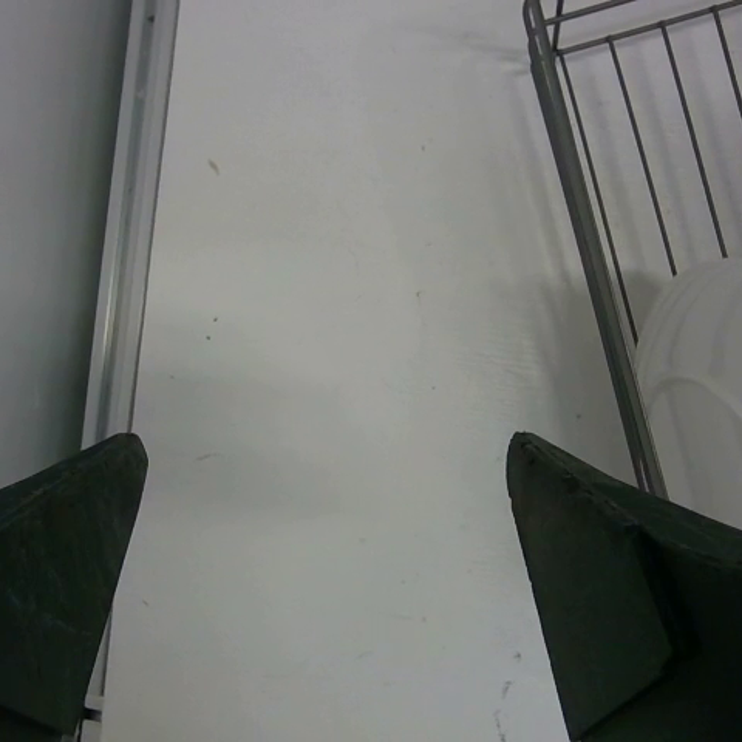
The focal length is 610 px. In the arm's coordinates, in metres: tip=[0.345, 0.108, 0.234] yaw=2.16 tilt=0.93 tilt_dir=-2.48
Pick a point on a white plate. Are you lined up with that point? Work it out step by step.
White plate: at (736, 347)
Where the gripper would land if lowered vertically: (372, 422)
Error right in the picture ~ 0.151 m
Error up in the picture ~ 0.033 m
Picture right, in the arm's axes = (cos(yaw), sin(yaw)) = (cos(2.16), sin(2.16)) = (-0.556, 0.831)
Picture up, in the arm's axes = (-sin(yaw), cos(yaw)) = (-0.831, -0.556)
Move = error right * picture right + error up * picture up = 0.151 * (-0.556, 0.831) + 0.033 * (-0.831, -0.556) = (-0.111, 0.107) m
New position = tip + move = (0.345, 0.108) + (-0.111, 0.107) = (0.234, 0.215) m
Distance to move = sqrt((-0.111)**2 + 0.107**2) = 0.154 m
Lined up (within 0.02 m)? 0.154 >= 0.02, so no
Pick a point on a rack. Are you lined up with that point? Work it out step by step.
Rack: at (691, 139)
Where the gripper would land if lowered vertically: (372, 422)
Error right in the picture ~ 0.194 m
Error up in the picture ~ 0.169 m
Picture right, in the arm's axes = (cos(yaw), sin(yaw)) = (cos(2.16), sin(2.16)) = (-0.556, 0.831)
Picture up, in the arm's axes = (-sin(yaw), cos(yaw)) = (-0.831, -0.556)
Move = error right * picture right + error up * picture up = 0.194 * (-0.556, 0.831) + 0.169 * (-0.831, -0.556) = (-0.248, 0.067) m
New position = tip + move = (0.345, 0.108) + (-0.248, 0.067) = (0.097, 0.175) m
Distance to move = sqrt((-0.248)**2 + 0.067**2) = 0.257 m
Lined up (within 0.02 m)? 0.257 >= 0.02, so no
